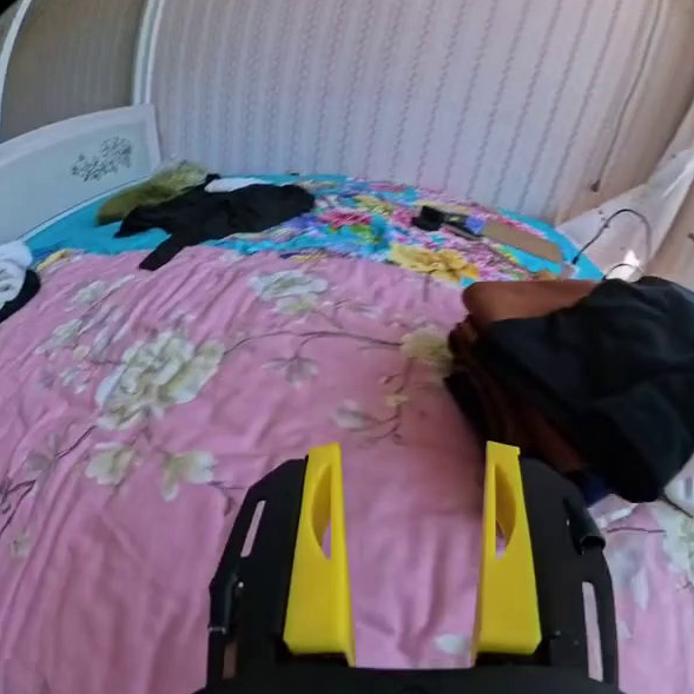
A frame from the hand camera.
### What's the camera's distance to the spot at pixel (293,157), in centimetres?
around 176.9 cm

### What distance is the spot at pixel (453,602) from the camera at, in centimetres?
around 20.2 cm

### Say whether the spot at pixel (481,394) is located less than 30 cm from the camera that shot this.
no

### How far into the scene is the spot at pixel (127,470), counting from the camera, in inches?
around 11.8 in

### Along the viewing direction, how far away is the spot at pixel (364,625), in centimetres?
around 19.0 cm

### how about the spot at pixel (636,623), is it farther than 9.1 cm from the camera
yes

